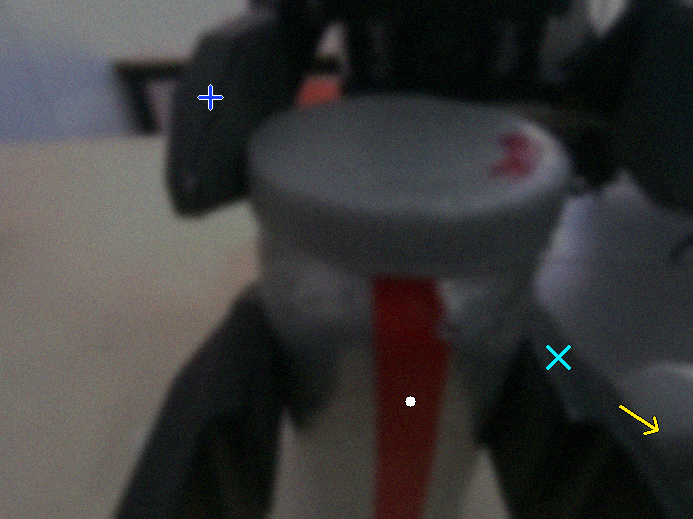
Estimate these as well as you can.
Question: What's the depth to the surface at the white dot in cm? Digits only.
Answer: 6

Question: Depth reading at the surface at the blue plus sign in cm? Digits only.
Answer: 6

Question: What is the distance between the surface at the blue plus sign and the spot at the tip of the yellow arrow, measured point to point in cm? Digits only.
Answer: 42

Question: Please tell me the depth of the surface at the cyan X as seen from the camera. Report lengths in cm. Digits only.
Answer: 7

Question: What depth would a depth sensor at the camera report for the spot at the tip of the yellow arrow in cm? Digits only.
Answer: 34

